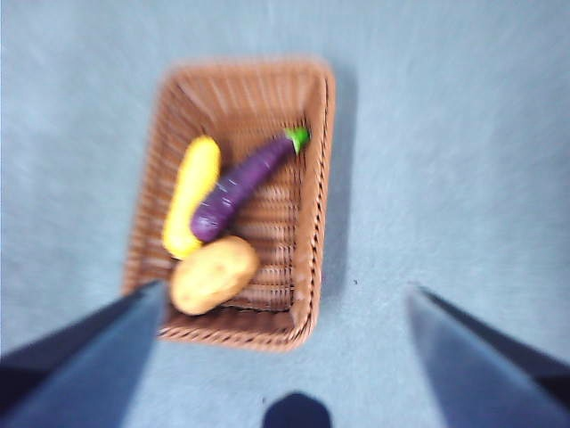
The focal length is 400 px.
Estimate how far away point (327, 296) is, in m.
0.414
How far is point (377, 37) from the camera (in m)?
0.482
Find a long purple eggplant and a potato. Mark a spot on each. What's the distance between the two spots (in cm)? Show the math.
Long purple eggplant: pixel (239, 186), depth ≈ 38.2 cm
Potato: pixel (215, 275), depth ≈ 36.6 cm
Gap in the image plane ≈ 8.5 cm
Depth gap = 38.2 - 36.6 = 1.6 cm
Distance = sqrt(gap in the image plane^2 + depth gap^2) = sqrt(8.5^2 + 1.6^2) = 8.6 cm
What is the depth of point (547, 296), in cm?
38.0
